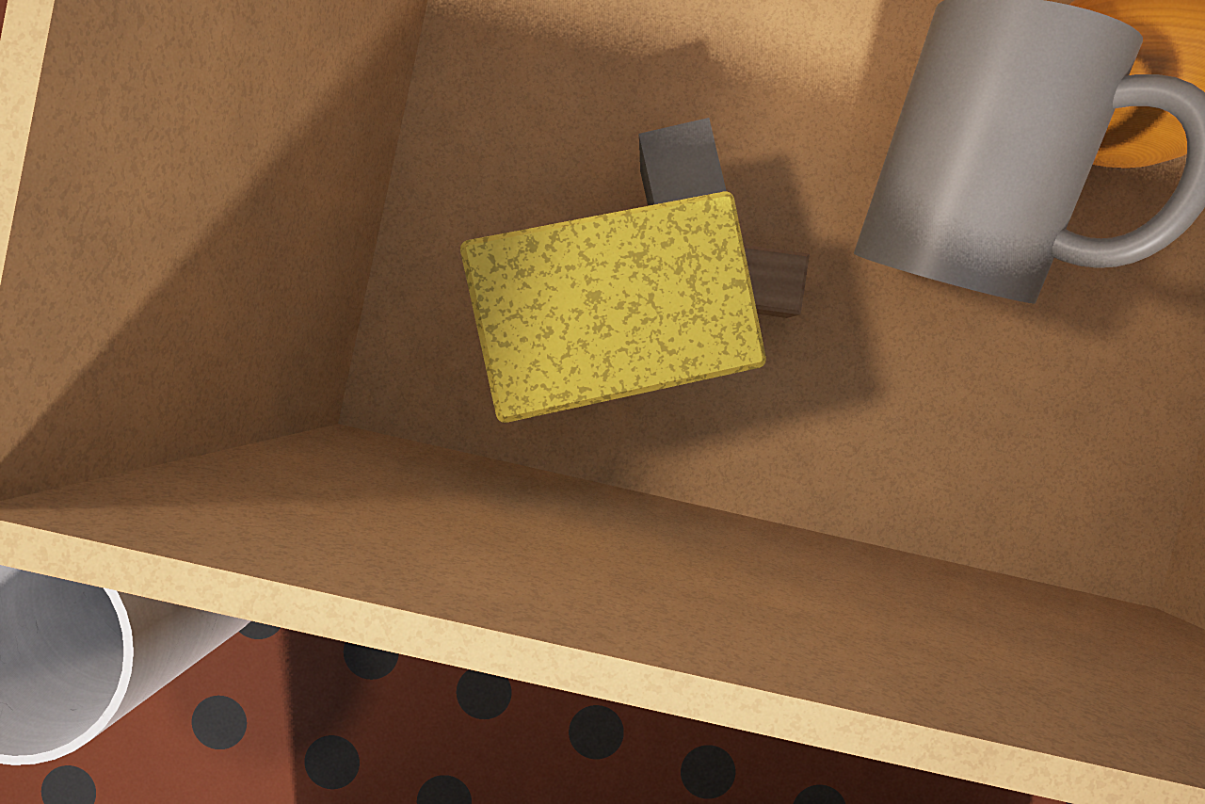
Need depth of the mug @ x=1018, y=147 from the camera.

10.4 inches.

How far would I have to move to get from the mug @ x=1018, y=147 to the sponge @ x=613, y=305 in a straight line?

5.6 inches.

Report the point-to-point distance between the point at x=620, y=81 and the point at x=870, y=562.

9.1 inches.

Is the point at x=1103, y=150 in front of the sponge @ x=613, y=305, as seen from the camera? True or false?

False.

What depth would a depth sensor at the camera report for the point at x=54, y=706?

11.6 inches.

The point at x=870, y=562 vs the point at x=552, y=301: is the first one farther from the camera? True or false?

True.

